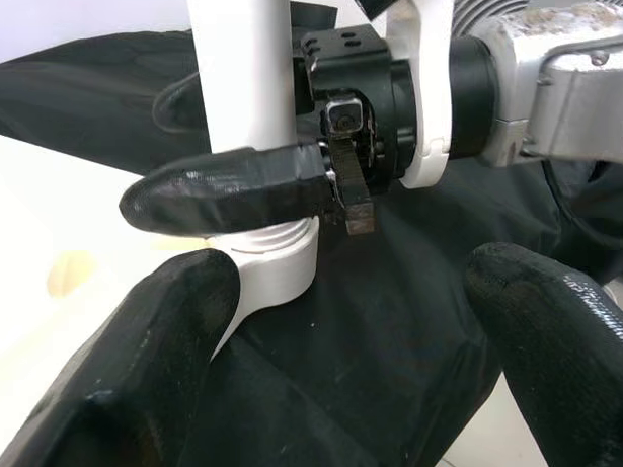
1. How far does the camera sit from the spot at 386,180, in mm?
Approx. 149 mm.
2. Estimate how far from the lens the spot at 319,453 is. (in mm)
Approx. 172 mm.
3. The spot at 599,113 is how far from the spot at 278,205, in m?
Approx. 0.111 m.
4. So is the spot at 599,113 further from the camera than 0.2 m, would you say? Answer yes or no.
No.
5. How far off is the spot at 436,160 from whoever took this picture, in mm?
Approx. 142 mm.
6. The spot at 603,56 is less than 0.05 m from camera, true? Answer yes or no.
No.
